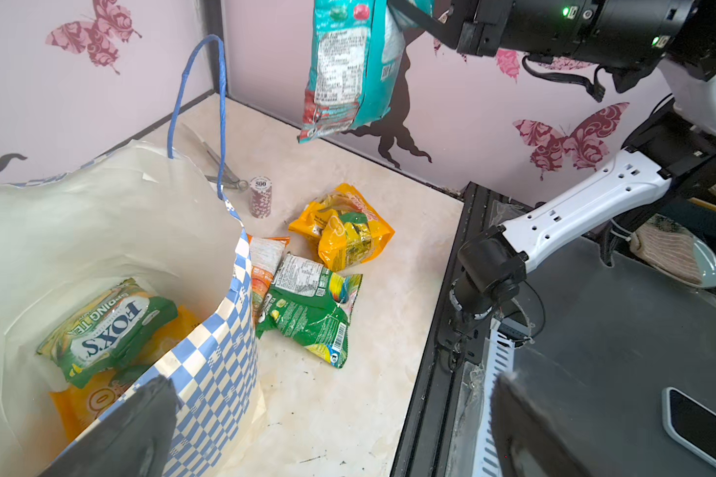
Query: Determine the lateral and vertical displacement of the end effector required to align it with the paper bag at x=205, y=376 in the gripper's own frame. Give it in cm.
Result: The alignment correction needed for the paper bag at x=205, y=376 in the gripper's own frame is 8.4 cm to the left and 11.0 cm down.
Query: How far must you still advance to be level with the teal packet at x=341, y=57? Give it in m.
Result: Approximately 0.259 m.
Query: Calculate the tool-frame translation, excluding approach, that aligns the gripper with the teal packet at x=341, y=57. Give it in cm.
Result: You'd move 1.3 cm to the right and 6.9 cm up.
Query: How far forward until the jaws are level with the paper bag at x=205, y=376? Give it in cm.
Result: About 9.1 cm along the axis.
